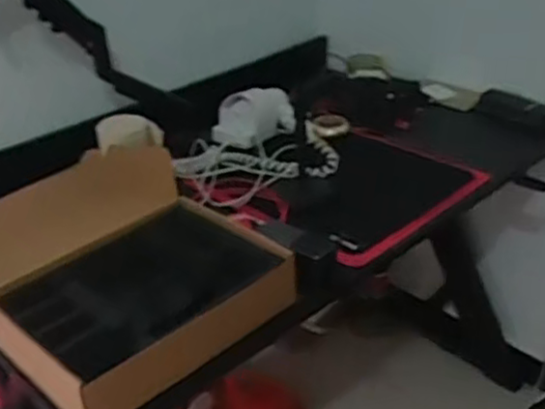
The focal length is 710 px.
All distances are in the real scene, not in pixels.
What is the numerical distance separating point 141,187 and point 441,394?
101.9 centimetres

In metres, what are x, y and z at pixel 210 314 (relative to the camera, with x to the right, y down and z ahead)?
(-0.087, 0.153, 0.986)

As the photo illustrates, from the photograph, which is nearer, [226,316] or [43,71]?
[226,316]

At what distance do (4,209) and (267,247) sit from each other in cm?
62.7

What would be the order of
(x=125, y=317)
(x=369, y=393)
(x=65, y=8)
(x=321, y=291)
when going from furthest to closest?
(x=369, y=393)
(x=65, y=8)
(x=321, y=291)
(x=125, y=317)

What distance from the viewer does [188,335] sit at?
3.281ft

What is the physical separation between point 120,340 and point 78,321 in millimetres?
67

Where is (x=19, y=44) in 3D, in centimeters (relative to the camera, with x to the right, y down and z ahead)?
(-48.8, -30.8, 134.2)

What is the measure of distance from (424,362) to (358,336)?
0.627ft

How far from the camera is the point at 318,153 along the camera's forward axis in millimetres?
1409

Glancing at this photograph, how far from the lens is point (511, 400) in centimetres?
192.1

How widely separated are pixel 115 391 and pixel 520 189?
0.900 metres

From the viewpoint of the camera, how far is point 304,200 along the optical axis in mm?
1443

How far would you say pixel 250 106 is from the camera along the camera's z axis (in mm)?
1473

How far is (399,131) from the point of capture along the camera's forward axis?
1.691 metres

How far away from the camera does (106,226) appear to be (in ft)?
4.717

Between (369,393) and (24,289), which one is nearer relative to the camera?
(24,289)

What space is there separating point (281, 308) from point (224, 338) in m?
0.093

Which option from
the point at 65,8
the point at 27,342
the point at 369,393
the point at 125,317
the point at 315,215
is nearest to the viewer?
the point at 27,342

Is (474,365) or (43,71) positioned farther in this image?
(474,365)

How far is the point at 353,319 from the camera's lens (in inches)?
74.01

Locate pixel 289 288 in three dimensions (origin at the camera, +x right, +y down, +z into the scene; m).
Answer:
(0.024, 0.121, 1.028)

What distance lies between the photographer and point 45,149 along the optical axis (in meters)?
1.407
